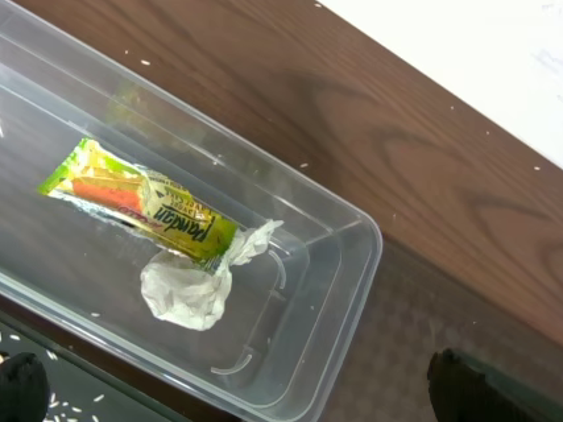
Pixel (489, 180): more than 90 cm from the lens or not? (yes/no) no
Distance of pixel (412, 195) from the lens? The depth is 41 cm.
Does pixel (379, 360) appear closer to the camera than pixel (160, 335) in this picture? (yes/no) no
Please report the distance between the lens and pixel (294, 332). 29 cm from the camera.
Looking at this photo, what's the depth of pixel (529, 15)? It's roughly 38 cm from the lens.
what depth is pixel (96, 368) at Around 27 cm.
